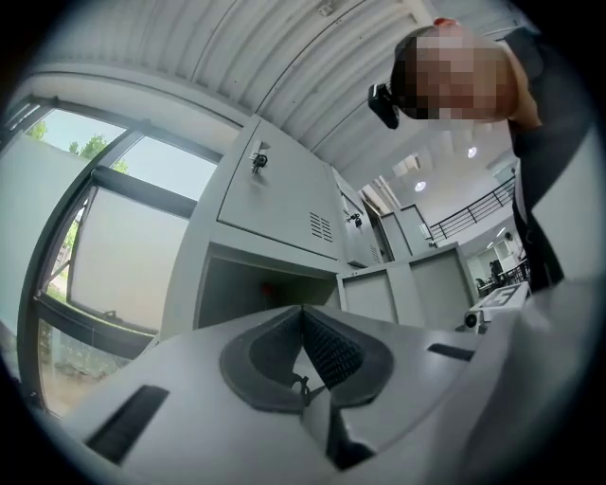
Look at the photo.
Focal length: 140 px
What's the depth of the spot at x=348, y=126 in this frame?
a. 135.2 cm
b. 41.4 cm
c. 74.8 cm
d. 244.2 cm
a.
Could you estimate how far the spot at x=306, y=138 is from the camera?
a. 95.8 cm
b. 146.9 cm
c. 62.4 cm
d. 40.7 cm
b.
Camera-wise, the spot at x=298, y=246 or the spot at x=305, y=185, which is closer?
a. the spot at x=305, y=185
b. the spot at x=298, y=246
b.
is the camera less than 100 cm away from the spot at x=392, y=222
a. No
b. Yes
b.
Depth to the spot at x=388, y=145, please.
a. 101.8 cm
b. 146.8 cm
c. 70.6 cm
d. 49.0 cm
b.
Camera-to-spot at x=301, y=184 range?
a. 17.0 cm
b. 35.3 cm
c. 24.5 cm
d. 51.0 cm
b.
